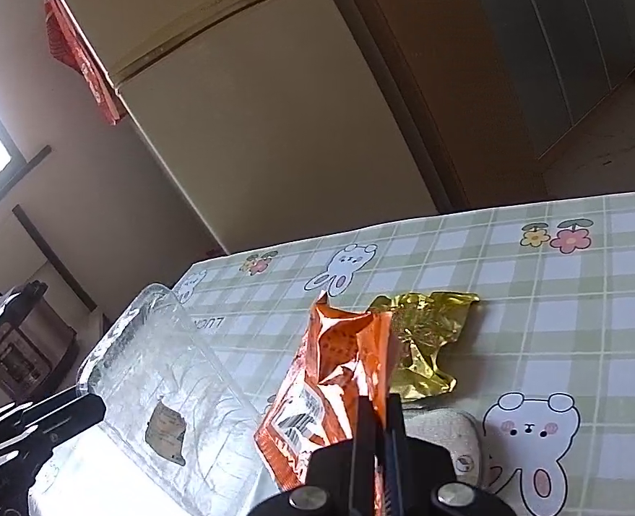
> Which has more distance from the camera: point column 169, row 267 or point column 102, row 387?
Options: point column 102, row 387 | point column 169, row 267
point column 169, row 267
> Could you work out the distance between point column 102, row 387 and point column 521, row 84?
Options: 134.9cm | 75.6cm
134.9cm
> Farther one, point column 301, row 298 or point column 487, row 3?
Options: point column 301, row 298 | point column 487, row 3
point column 487, row 3
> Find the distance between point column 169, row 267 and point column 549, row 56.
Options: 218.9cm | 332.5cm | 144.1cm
144.1cm
